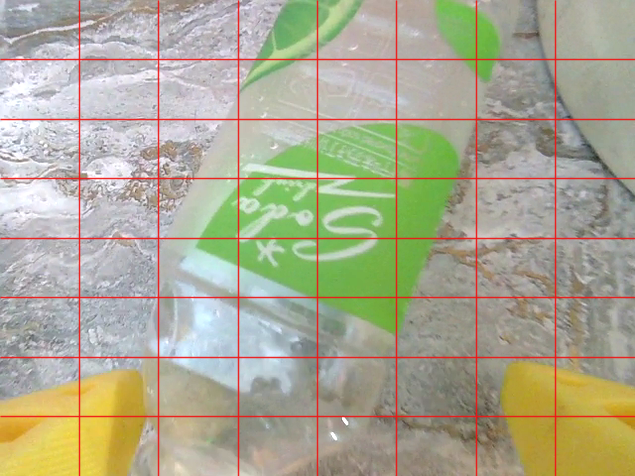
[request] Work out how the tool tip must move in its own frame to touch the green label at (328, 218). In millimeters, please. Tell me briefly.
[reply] I'd say 1 millimetre to the right, 44 millimetres up and 0 millimetres back.
